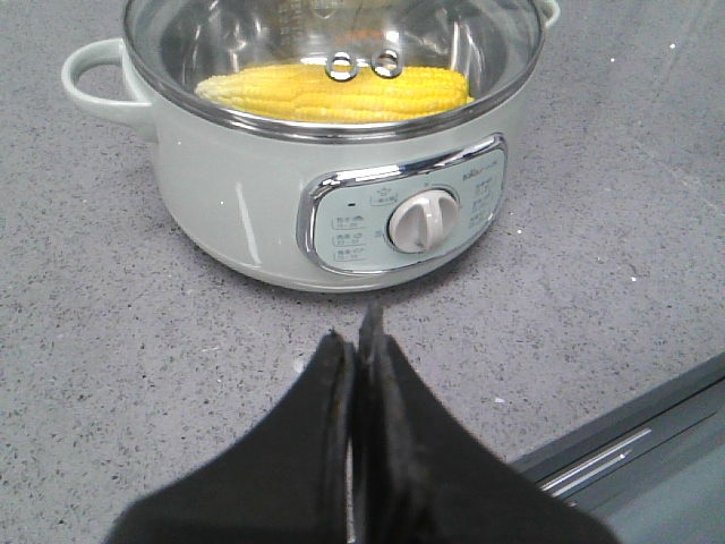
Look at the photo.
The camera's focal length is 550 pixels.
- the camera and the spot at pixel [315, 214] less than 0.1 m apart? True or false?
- False.
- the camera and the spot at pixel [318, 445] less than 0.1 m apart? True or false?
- True.
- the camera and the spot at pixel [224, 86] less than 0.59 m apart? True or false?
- True.
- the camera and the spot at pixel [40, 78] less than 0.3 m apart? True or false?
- False.
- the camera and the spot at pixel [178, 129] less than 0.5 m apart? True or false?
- True.
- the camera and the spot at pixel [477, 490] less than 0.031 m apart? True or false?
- False.
